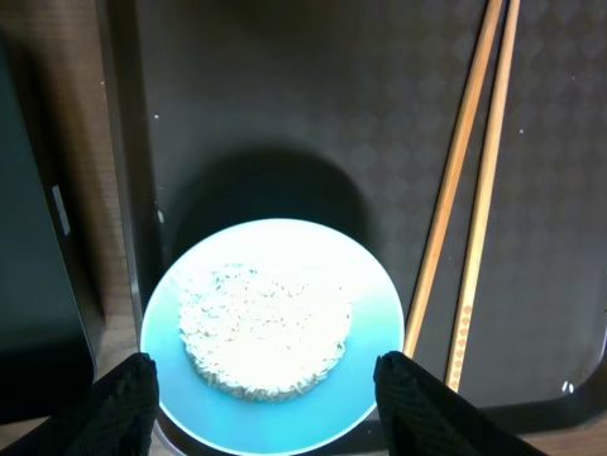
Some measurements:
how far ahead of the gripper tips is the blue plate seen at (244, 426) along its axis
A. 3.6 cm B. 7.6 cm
B.
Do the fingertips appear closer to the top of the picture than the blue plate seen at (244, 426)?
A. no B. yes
B.
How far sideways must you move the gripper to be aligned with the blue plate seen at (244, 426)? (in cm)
Left by 0.9 cm
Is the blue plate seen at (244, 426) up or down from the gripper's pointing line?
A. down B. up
A.
